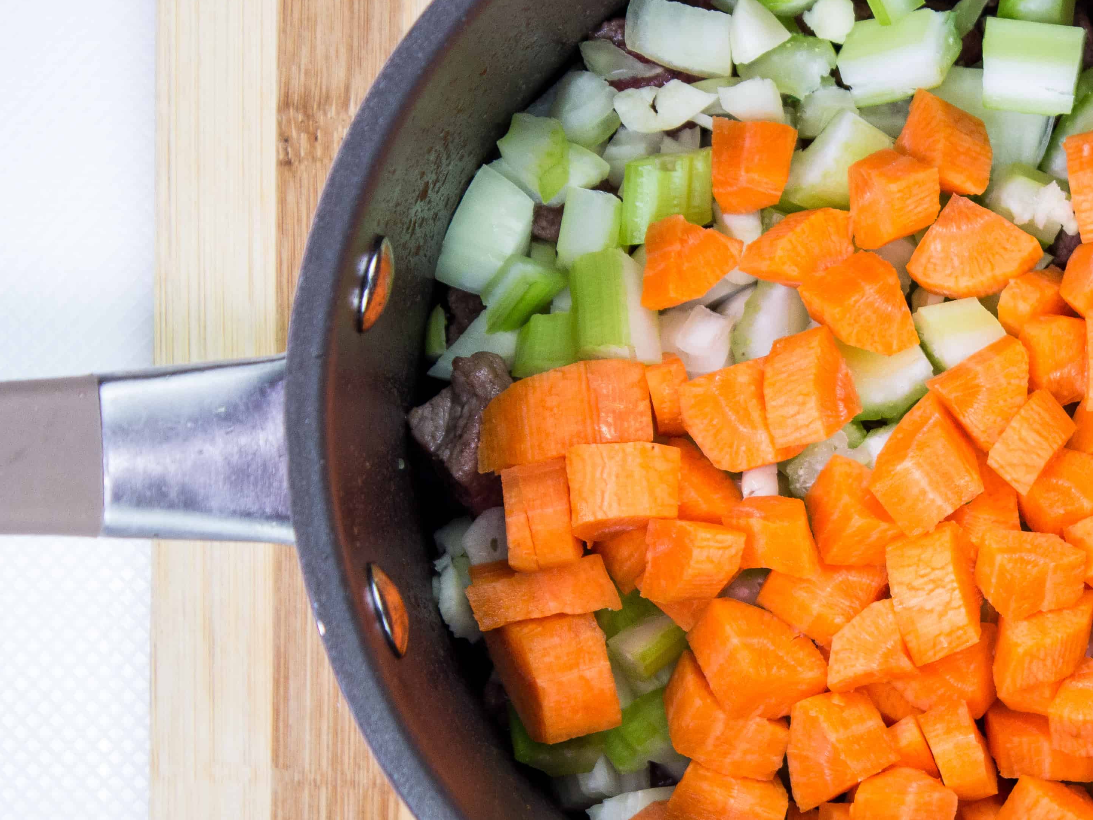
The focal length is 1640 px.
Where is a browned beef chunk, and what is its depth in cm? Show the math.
Pixel: (463, 428)
Opposite edges: (459, 500), (466, 357)
Size in pixels = sqrt((466 - 459)^2 + (500 - 357)^2) = 143 px
Real size: about 2.2 cm
Depth = focal length * real size / size in pixels = 1640 * 2.2 / 143 = 25.2 cm
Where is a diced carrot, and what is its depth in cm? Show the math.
Pixel: (566, 414)
Opposite edges: (480, 439), (646, 389)
Size in pixels = sqrt((646 - 480)^2 + (439 - 389)^2) = 173 px
Real size: about 2.6 cm
Depth = focal length * real size / size in pixels = 1640 * 2.6 / 173 = 24.6 cm
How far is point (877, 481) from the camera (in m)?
0.245
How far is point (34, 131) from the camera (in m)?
0.289
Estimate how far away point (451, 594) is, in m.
0.253
